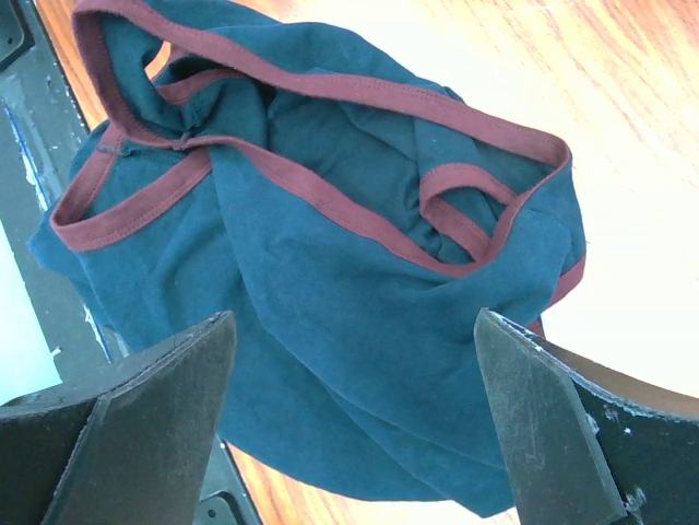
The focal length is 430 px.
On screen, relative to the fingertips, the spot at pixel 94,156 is higher.
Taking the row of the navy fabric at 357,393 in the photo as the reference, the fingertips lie above it.
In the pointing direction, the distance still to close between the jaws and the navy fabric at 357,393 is 0.6 inches.
